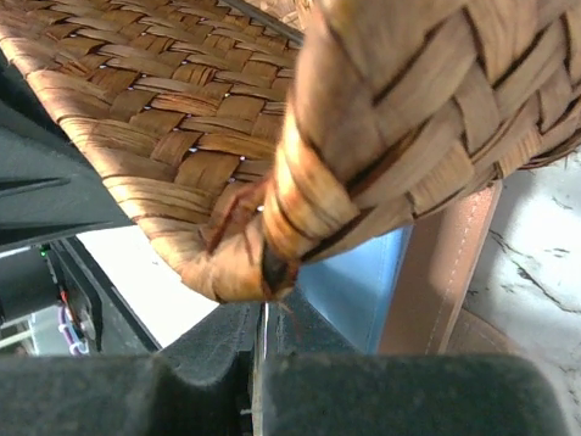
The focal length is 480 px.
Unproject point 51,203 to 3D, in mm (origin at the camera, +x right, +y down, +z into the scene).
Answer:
(-97, -6, 193)

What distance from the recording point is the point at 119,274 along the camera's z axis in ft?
1.152

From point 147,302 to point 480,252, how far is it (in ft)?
0.833

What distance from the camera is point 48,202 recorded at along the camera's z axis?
192mm

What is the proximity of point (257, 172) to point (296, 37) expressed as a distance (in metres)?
0.077

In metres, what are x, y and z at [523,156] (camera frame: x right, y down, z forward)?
(0.033, -0.009, 0.067)

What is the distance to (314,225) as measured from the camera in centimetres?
4.1

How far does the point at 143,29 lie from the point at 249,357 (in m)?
0.085

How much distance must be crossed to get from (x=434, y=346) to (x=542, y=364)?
0.026 meters

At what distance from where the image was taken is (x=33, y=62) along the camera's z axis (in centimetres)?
9.0

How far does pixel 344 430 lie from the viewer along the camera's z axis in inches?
1.19

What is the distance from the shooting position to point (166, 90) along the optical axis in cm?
9.1

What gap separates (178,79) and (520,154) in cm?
6.6

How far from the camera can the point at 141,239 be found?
0.294 m

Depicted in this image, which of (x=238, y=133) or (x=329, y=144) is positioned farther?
(x=238, y=133)

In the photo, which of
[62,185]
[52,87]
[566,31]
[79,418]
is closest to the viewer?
[79,418]

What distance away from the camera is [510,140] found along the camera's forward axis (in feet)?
0.198

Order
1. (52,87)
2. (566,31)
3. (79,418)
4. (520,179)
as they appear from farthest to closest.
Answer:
(520,179), (52,87), (566,31), (79,418)

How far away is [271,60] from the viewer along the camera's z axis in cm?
11.7

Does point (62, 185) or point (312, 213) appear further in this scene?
point (62, 185)

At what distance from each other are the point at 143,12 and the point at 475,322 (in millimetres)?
120

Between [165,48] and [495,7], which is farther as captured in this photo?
[165,48]

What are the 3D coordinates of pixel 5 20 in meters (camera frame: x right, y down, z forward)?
(-0.063, -0.044, 0.103)
